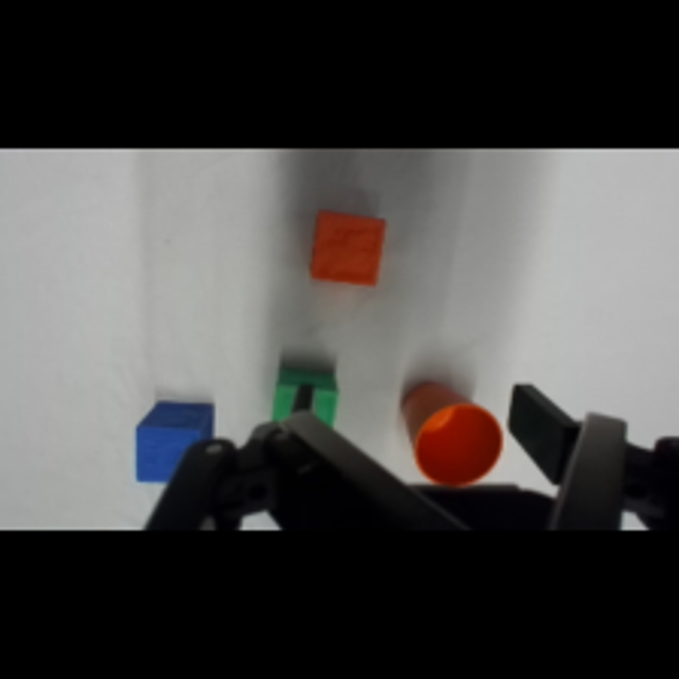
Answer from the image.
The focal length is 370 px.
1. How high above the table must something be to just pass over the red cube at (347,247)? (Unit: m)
Its top is 0.053 m up.
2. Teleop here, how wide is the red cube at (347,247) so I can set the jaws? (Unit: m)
It's about 0.054 m across.
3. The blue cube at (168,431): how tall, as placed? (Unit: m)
It stands 0.051 m high.
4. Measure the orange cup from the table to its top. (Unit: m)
I'd say 0.078 m.
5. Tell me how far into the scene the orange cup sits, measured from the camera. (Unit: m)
Looks like 0.366 m.
